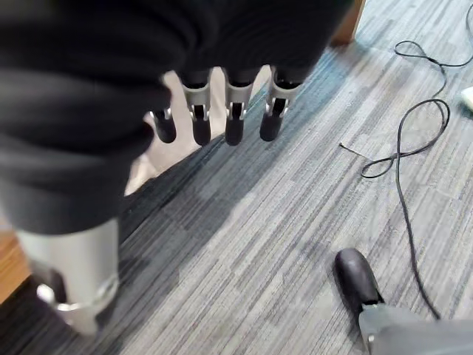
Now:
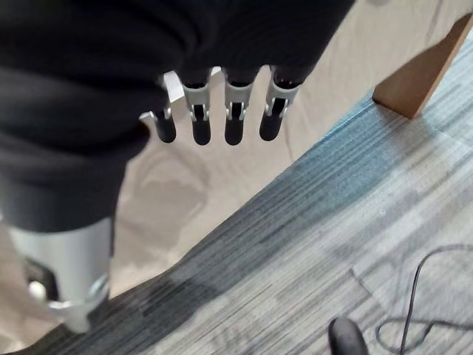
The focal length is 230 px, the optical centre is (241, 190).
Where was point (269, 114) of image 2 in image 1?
on the gripper
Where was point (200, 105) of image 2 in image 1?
on the gripper
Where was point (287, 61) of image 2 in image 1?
on the gripper
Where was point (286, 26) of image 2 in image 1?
on the gripper
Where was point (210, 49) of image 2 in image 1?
on the gripper
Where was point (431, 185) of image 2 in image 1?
on the gripper
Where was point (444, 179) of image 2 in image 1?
on the gripper
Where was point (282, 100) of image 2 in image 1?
on the gripper
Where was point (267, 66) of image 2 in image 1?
on the gripper
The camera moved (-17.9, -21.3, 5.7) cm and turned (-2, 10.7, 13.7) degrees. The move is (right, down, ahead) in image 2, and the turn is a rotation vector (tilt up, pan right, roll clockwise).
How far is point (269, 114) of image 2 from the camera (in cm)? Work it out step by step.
In image 1: it moves with the camera, so can't triangulate
Depth by eye ≈ 17.1 cm
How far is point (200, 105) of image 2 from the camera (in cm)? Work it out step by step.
In image 1: it moves with the camera, so can't triangulate
Depth by eye ≈ 14.7 cm
